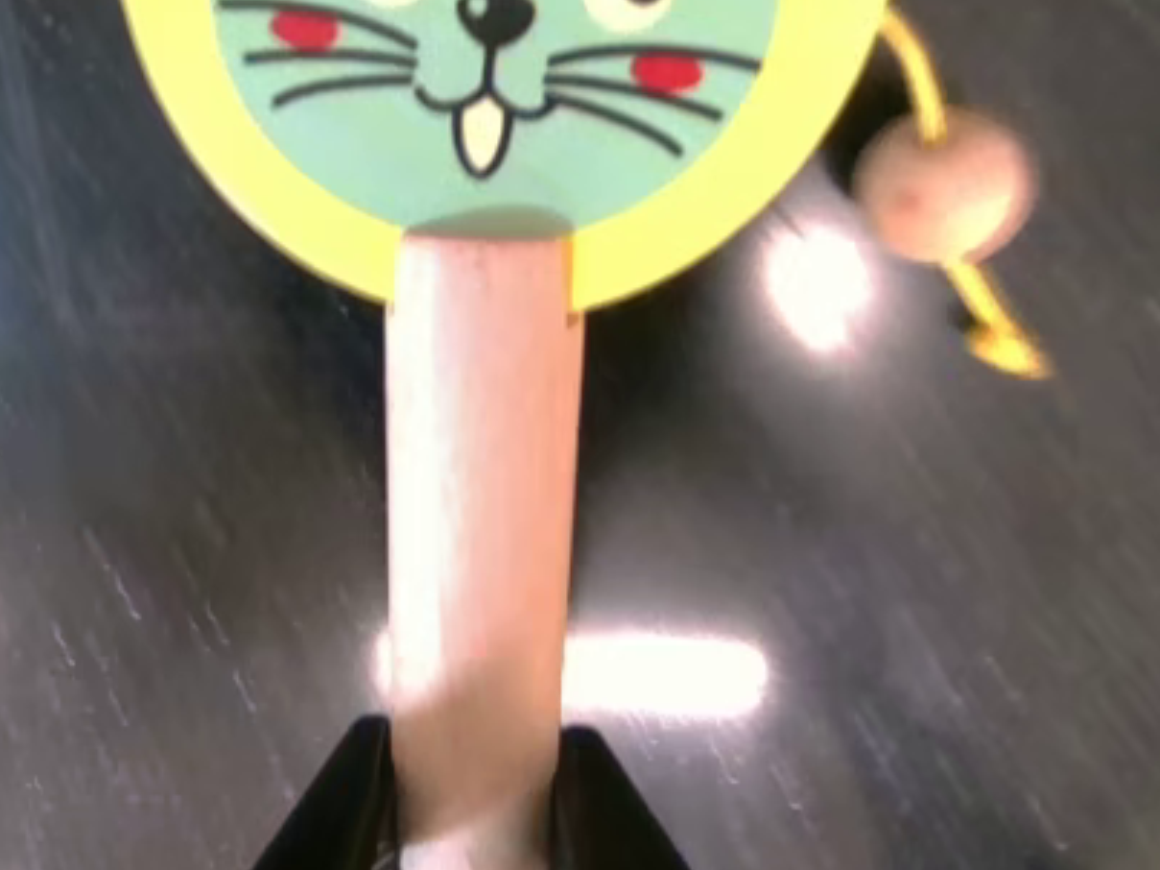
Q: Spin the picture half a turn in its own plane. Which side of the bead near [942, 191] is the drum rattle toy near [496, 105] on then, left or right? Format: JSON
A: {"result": "right"}
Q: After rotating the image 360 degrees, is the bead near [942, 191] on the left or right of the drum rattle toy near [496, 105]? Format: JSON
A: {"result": "right"}
